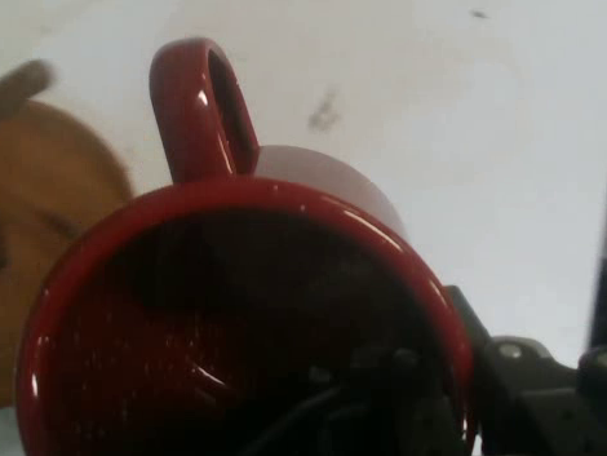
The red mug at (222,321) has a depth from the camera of 21.3 cm.
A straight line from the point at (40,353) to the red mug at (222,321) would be 6.8 cm long.
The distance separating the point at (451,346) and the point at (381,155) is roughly 26.6 cm.
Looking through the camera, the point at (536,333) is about 39.5 cm away.
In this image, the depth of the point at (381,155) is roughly 41.0 cm.
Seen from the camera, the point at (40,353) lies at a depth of 15.2 cm.
